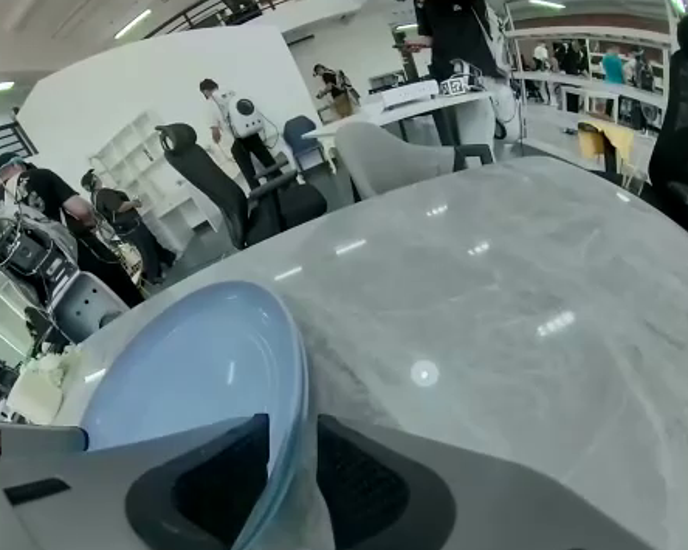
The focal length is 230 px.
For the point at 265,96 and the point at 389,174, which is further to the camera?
the point at 265,96

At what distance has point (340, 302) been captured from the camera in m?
0.204

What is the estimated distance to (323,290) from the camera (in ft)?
0.725

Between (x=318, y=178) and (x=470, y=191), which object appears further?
(x=318, y=178)

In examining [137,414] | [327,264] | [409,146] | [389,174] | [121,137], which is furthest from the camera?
[121,137]

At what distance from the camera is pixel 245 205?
4.363 feet

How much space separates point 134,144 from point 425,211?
3848mm

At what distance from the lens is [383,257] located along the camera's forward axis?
232 millimetres

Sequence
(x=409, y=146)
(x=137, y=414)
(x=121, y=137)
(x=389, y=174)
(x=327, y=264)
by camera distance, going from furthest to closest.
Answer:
(x=121, y=137) → (x=409, y=146) → (x=389, y=174) → (x=327, y=264) → (x=137, y=414)

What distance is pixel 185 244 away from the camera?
296.6 cm

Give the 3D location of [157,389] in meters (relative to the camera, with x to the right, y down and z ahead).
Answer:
(-0.158, 0.098, 0.145)

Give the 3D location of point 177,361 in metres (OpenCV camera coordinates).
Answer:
(-0.142, 0.074, 0.159)

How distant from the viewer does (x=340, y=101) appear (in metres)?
4.330

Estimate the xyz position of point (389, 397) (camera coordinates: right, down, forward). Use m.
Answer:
(0.030, 0.073, 0.133)

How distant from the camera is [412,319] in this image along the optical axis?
0.171 metres

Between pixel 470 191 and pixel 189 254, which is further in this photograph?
pixel 189 254

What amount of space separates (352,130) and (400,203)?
0.420 metres

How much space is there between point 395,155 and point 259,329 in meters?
0.671

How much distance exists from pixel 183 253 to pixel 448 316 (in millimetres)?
3550

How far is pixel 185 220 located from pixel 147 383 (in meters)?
3.858

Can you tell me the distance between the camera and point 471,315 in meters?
0.160

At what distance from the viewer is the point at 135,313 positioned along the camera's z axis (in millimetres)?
325

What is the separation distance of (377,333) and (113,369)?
24.7cm
